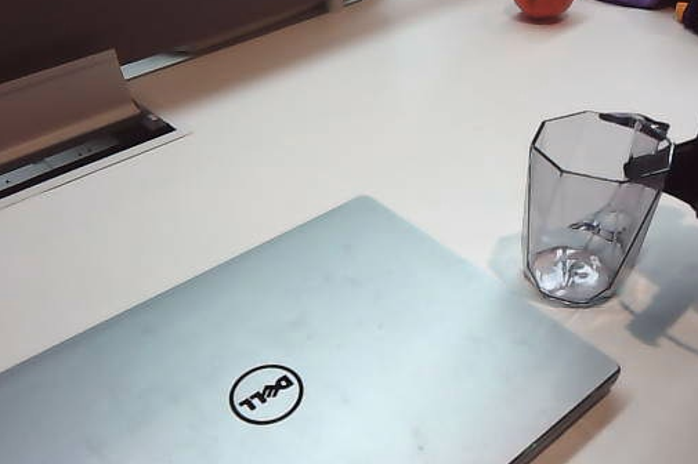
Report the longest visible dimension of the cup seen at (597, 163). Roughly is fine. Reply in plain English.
I'd say 5 inches.
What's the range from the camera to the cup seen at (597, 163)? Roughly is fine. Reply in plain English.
Depth: 16 inches.
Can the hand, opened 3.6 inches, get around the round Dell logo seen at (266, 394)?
Yes.
